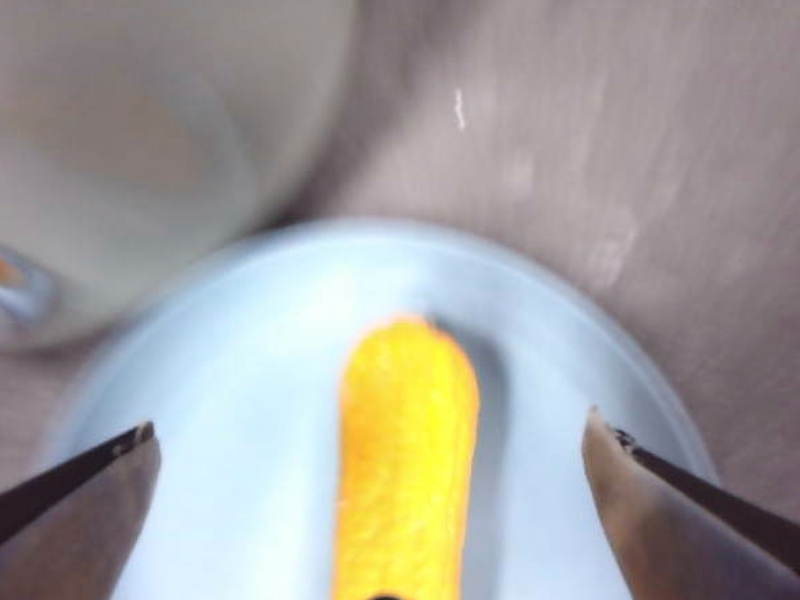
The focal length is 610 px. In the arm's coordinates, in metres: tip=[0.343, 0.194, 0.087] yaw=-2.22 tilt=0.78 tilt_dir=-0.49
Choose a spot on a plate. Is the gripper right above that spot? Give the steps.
Plate: pixel (234, 364)
Going straight down, the gripper lands at: (392, 463)
Offset right in the image ≈ -0.059 m
Offset up in the image ≈ 0.039 m
Image right, in the arm's axes = (cos(yaw), sin(yaw)) = (cos(-2.22), sin(-2.22)) = (-0.605, -0.797)
Image up, in the arm's axes = (-sin(yaw), cos(yaw)) = (0.797, -0.605)
Move = offset right × image right + offset up × image up = -0.059 × (-0.605, -0.797) + 0.039 × (0.797, -0.605) = (0.067, 0.023) m
Goal = tip + move = (0.343, 0.194) + (0.067, 0.023) = (0.410, 0.217) m
Distance to move = √(0.067² + 0.023²) = 0.071 m
Lined up (within 0.02 m)? 0.071 ≥ 0.02, so no
